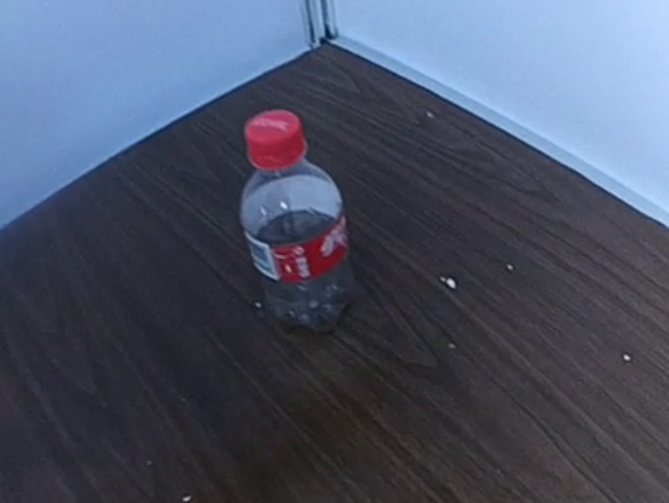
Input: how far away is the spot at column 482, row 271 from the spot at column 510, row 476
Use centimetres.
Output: 16.0
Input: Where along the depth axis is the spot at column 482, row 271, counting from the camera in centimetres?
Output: 42.9
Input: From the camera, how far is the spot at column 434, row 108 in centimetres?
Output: 57.4
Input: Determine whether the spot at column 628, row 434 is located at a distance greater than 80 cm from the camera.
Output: Nope
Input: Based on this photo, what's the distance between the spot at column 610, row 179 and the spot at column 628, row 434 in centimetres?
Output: 24.9
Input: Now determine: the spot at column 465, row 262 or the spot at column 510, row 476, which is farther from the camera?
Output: spot at column 465, row 262
